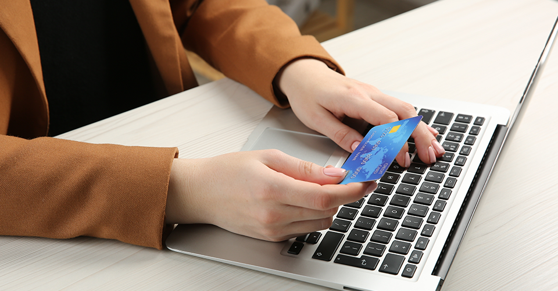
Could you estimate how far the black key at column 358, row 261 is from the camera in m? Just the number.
0.519
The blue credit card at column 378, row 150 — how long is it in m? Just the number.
0.082
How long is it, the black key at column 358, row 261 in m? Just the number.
0.033
